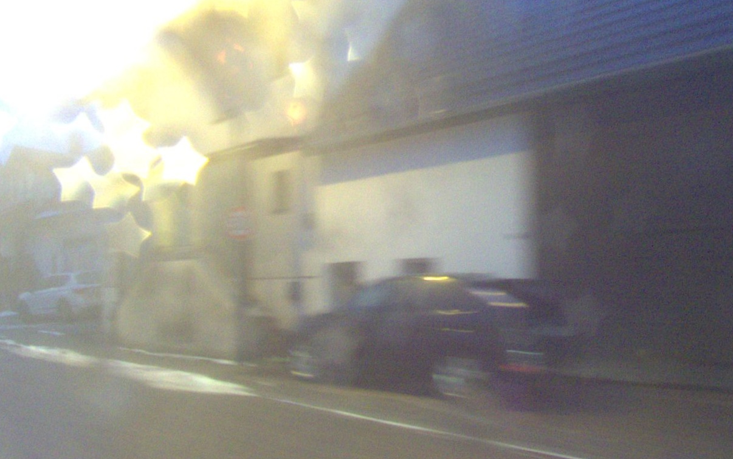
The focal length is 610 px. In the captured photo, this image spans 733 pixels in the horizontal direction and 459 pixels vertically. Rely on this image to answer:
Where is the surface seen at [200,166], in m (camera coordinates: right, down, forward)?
(-3.18, -1.16, 11.77)

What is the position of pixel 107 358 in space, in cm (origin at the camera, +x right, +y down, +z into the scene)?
(-477, 231, 1107)

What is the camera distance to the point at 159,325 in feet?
40.7

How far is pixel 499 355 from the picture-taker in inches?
251

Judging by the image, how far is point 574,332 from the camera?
280 inches

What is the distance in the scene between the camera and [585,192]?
8.20 m

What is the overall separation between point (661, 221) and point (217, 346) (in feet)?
25.0

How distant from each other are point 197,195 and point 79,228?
668 inches

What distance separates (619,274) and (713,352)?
1.41 m

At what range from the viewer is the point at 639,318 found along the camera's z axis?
7.63 meters

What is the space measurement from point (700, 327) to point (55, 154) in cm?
2909

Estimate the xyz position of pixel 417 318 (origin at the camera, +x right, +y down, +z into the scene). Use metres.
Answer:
(0.59, 1.01, 7.03)

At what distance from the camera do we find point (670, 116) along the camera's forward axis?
7576mm

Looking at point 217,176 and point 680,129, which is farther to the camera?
point 217,176

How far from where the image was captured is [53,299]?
2041cm

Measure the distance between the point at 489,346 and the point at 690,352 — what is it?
106 inches

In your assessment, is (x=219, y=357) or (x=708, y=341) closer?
(x=708, y=341)

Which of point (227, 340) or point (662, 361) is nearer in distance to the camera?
point (662, 361)

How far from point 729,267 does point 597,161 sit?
2046mm

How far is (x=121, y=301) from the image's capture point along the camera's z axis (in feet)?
44.1

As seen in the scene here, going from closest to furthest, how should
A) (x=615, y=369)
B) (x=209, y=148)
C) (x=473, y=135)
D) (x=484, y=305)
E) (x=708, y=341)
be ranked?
(x=484, y=305) → (x=708, y=341) → (x=615, y=369) → (x=473, y=135) → (x=209, y=148)

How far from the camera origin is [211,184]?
34.7ft

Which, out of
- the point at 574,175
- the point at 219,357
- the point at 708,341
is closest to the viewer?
the point at 708,341
